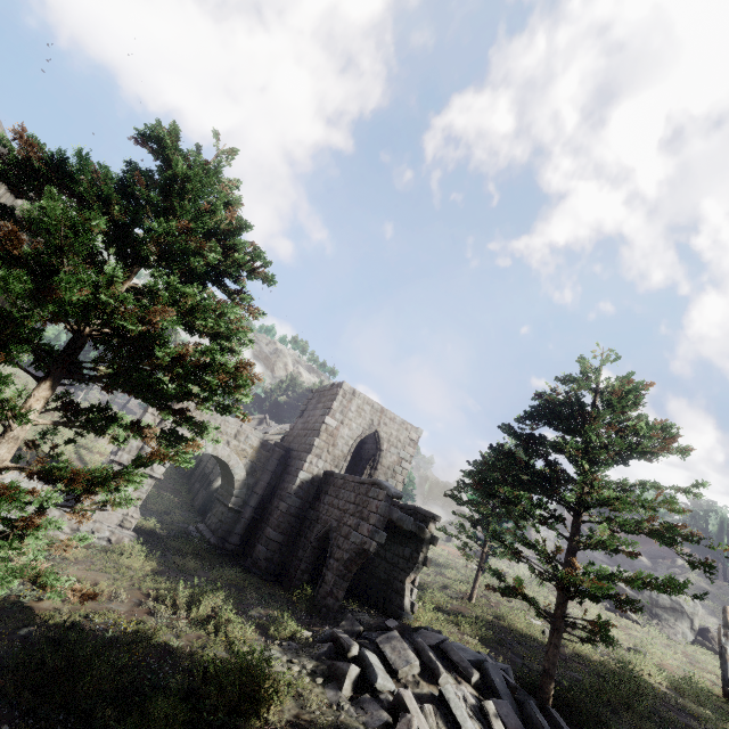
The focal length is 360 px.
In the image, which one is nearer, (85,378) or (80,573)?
(85,378)

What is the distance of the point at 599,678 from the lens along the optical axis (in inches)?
574

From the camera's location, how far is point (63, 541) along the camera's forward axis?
6203 millimetres

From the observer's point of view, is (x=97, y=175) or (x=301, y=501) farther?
(x=301, y=501)

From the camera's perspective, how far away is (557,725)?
8.91m

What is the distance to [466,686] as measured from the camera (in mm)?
8828

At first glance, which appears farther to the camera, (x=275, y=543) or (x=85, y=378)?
(x=275, y=543)

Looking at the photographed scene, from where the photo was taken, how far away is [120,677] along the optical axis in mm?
6484

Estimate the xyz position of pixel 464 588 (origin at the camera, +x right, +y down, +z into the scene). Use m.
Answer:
(5.93, 13.32, 21.69)

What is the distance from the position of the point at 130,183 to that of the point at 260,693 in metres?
9.91

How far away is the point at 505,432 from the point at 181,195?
494 inches

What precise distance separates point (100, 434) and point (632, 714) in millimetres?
17556

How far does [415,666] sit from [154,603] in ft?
25.5

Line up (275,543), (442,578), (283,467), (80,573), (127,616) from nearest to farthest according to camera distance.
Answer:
(127,616) < (80,573) < (275,543) < (283,467) < (442,578)

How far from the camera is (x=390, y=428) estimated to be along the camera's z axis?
20.7 metres

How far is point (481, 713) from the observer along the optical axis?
816 cm

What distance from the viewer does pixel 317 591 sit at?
43.8 feet

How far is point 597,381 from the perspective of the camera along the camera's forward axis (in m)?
12.9

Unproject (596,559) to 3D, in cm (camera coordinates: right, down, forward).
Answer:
(3957, 3335, 6222)

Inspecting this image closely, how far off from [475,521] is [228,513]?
1363 cm

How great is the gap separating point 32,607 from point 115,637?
2.47 m

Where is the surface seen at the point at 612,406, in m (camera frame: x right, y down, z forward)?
(7.49, 1.26, 11.02)

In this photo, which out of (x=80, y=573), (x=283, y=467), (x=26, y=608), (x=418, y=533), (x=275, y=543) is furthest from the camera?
(x=283, y=467)
